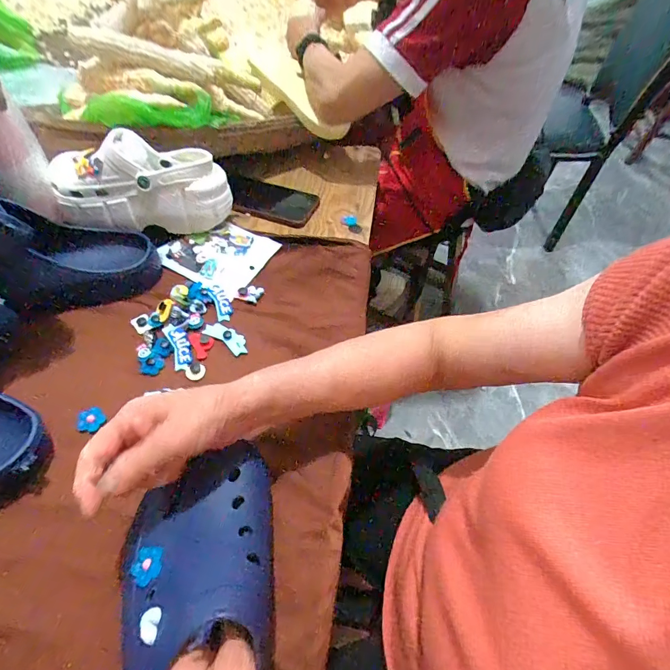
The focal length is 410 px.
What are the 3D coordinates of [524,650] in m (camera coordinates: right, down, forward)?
(0.099, 0.166, 0.214)

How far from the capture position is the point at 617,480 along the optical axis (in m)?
0.211

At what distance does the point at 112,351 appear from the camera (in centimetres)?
49.7

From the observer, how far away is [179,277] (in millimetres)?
543

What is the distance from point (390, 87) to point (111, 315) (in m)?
0.486

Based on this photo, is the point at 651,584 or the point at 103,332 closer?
the point at 651,584

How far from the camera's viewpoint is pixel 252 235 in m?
0.576

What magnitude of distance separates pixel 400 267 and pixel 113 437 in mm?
1022

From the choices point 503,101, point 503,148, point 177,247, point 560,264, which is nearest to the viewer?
point 177,247

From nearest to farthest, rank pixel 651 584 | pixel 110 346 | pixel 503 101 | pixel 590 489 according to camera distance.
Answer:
pixel 651 584
pixel 590 489
pixel 110 346
pixel 503 101

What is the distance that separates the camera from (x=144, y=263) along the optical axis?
53.0cm

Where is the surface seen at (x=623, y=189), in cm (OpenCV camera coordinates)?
(143.9, -72.8, 203.2)

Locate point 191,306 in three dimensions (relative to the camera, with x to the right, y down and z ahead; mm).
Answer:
(-177, -35, 502)

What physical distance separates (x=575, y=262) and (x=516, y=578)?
176.3cm

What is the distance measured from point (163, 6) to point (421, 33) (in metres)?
0.356

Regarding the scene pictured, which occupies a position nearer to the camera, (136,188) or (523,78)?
(136,188)

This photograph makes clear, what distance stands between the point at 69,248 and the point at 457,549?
20.49 inches

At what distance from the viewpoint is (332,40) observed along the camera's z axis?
0.967 m

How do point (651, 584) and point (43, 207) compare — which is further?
point (43, 207)

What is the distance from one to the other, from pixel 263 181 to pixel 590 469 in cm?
60.8

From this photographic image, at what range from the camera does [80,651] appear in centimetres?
31.6

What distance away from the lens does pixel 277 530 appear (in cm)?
36.0

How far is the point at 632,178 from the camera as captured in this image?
6.829 ft
